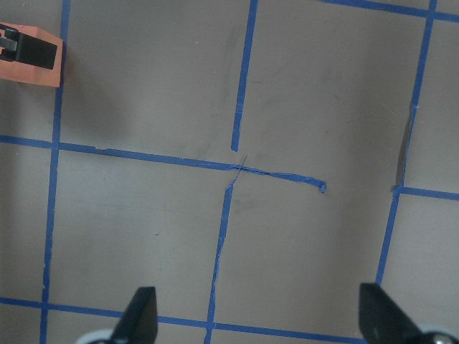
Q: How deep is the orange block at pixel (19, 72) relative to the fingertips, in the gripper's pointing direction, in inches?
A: 9.4 in
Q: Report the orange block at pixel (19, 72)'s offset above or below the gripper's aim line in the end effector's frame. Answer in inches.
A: Up: 5.9 in
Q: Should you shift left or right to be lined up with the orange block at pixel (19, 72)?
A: Left
